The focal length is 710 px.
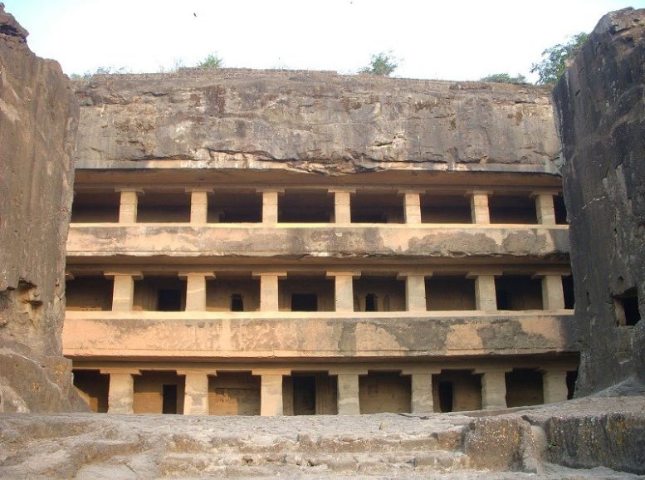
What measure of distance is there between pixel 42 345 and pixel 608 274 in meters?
7.24

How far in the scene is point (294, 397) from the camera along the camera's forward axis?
16.3m

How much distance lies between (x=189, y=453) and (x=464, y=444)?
2.48 meters

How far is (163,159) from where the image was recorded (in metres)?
15.1

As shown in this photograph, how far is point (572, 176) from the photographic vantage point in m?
10.3

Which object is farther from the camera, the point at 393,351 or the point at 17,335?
the point at 393,351

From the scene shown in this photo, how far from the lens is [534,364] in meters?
15.5

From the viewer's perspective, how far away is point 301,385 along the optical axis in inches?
647

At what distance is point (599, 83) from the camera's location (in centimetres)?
958

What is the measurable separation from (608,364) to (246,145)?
28.8 ft

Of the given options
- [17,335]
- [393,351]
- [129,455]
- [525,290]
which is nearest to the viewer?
[129,455]

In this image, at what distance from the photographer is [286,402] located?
630 inches

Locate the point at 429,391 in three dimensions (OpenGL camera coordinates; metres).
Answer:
(2.28, -3.23, -15.15)

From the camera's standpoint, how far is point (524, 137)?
1581 centimetres

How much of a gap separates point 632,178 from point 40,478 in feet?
23.3

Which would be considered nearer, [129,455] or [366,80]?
[129,455]

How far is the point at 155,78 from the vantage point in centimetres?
1673

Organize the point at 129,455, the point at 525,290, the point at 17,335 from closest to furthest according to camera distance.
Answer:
the point at 129,455
the point at 17,335
the point at 525,290

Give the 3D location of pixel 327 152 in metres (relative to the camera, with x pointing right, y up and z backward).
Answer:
(0.11, 1.88, -15.23)

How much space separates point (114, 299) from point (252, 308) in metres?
3.21

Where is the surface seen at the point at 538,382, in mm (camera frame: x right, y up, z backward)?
(5047, -3329, -16625)

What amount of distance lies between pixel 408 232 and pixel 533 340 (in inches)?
135

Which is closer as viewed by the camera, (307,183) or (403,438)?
(403,438)
